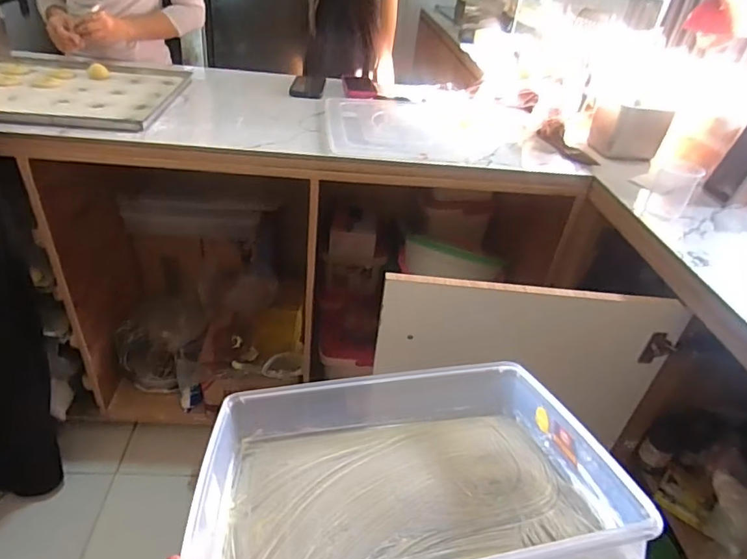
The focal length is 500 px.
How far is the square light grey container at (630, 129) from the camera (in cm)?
107.6
